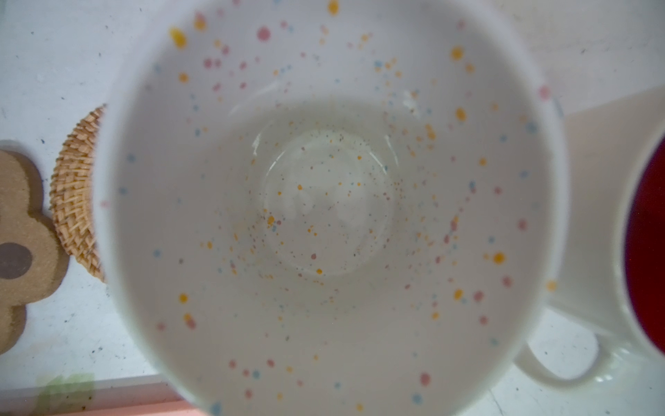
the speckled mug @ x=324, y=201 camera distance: 4.9 inches
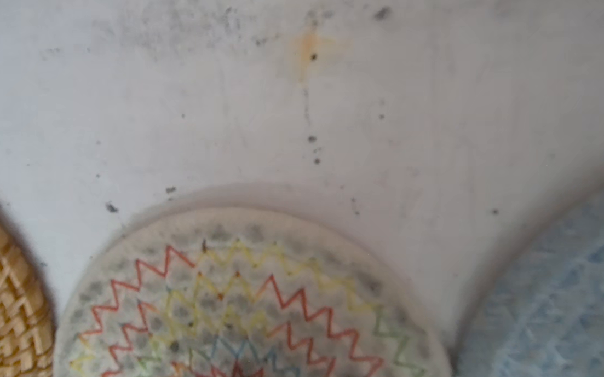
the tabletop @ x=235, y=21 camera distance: 3.2 inches
